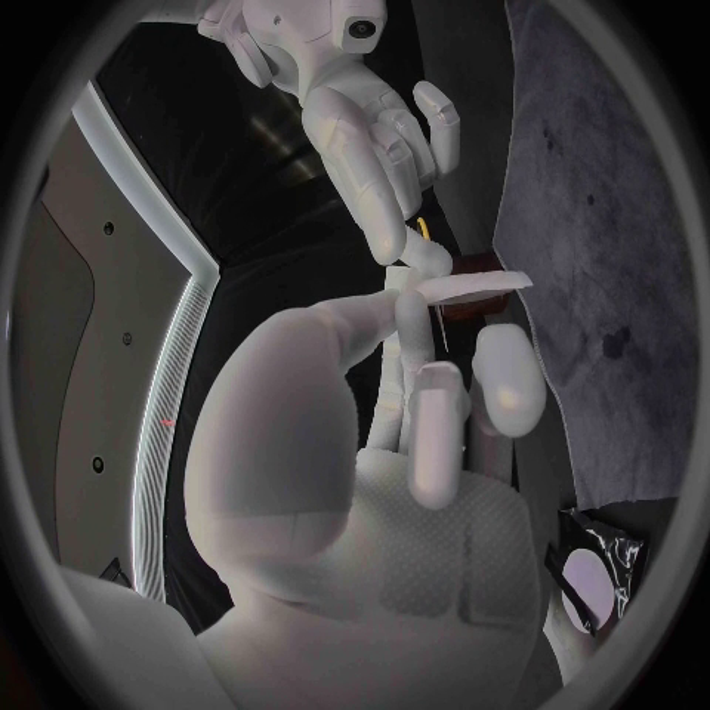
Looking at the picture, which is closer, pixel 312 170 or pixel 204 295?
pixel 312 170

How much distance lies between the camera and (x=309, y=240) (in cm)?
111.4

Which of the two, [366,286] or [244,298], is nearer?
[366,286]

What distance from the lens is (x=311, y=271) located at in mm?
1027

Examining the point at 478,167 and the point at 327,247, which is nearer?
the point at 478,167

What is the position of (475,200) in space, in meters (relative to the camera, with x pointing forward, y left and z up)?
(0.295, -0.224, 0.233)

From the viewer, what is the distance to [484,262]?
259 mm

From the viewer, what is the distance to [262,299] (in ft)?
3.560

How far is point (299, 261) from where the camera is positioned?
108.7 cm

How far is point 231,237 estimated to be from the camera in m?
1.210

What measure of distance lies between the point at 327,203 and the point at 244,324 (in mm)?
772

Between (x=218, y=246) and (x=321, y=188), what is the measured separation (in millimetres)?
923

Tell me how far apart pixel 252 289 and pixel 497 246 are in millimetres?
1290

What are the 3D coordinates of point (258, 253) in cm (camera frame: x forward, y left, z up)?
(125.3, 70.7, 57.4)

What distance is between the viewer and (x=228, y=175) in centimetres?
88.2

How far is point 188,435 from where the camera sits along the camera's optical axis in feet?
3.112

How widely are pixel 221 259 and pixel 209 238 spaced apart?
0.181 m
